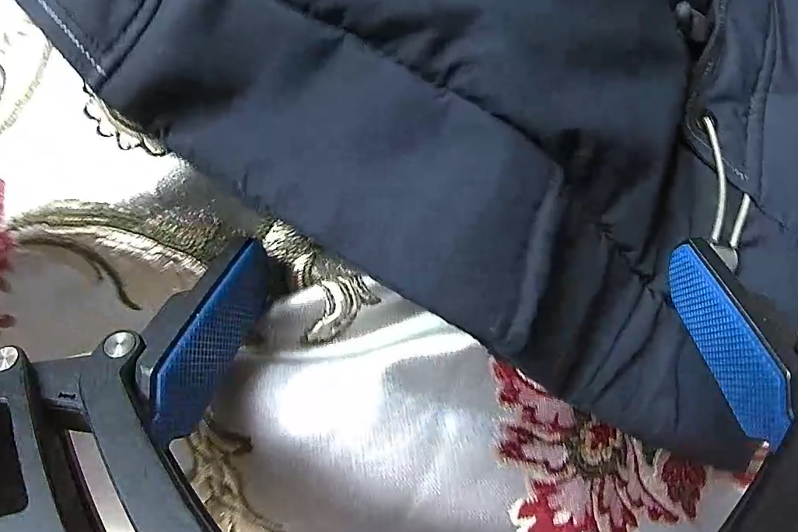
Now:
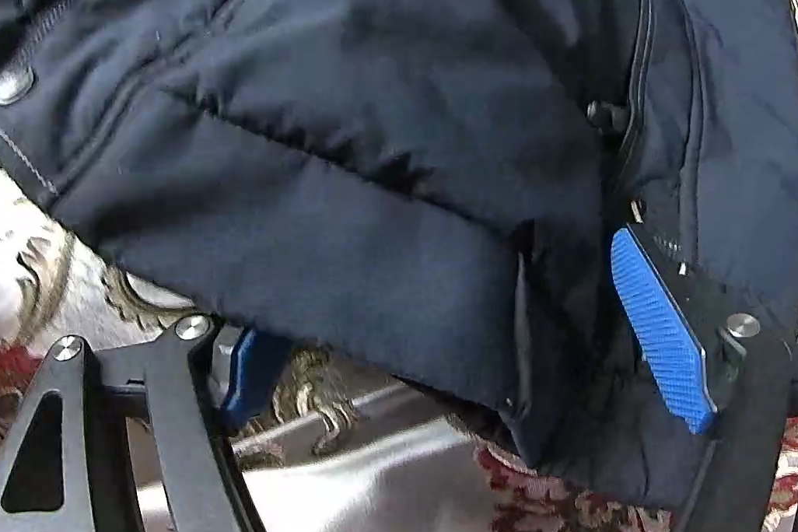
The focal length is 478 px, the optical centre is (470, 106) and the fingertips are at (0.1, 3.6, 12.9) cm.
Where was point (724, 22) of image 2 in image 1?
out of view
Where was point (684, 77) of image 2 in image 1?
[762, 5]
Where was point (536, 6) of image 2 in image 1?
out of view
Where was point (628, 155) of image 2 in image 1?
[707, 66]
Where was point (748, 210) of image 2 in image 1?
out of view
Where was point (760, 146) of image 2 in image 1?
out of view
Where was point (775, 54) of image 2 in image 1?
out of view
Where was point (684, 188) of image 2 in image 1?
[753, 117]
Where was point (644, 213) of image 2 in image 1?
[715, 130]
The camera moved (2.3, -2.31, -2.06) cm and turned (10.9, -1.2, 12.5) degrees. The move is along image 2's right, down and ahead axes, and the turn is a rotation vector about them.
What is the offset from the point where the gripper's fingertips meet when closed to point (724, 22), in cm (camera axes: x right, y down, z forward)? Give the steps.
Match in image 1: out of view, so can't triangulate
Estimated depth: about 22.5 cm
Right of the camera: about 13.5 cm
Down from the camera: about -4.4 cm
Offset = (right, down, depth) - fingertips = (13.5, -4.4, 22.5) - (0.1, 3.6, 12.9) = (13.4, -8.0, 9.6) cm
If I closed now, would that point be between the fingertips? no
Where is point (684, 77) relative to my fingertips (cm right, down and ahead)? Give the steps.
Match in image 1: (762, 5)
Lens distortion: too large to triangulate
Estimated depth: about 20.0 cm
Right of the camera: about 9.7 cm
Down from the camera: about -1.3 cm
Offset = (right, down, depth) - fingertips = (9.7, -1.3, 20.0) - (0.1, 3.6, 12.9) = (9.6, -4.9, 7.1) cm
If I closed now, would that point be between the fingertips? no
